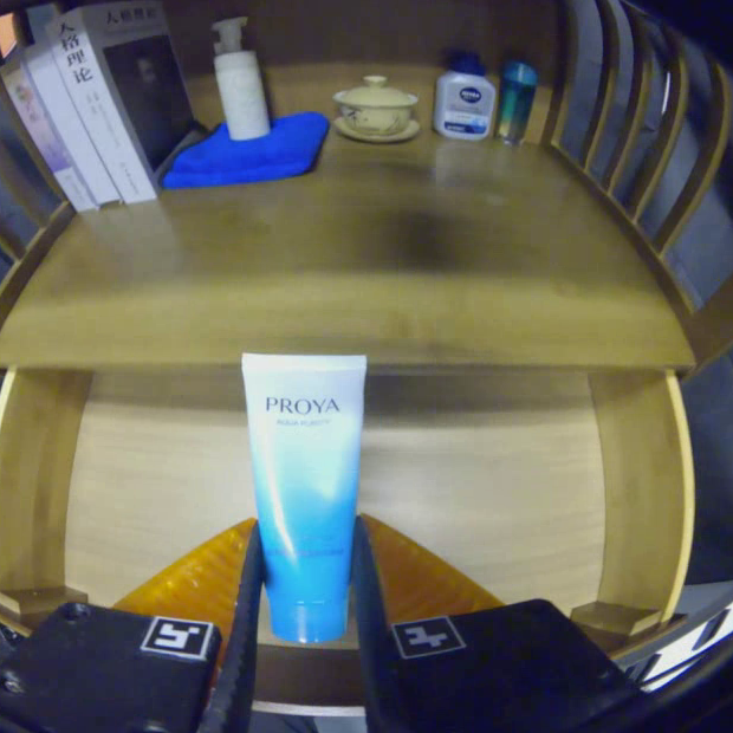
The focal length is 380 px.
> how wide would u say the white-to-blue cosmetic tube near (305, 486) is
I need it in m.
roughly 0.032m
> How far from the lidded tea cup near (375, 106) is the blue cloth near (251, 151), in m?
roughly 0.128m
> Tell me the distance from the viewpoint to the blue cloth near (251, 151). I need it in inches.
roughly 11.5in
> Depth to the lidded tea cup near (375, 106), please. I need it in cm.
roughly 26.4cm
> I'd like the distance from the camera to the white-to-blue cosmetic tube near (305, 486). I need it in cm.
roughly 11.1cm
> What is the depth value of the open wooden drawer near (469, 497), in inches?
roughly 10.3in
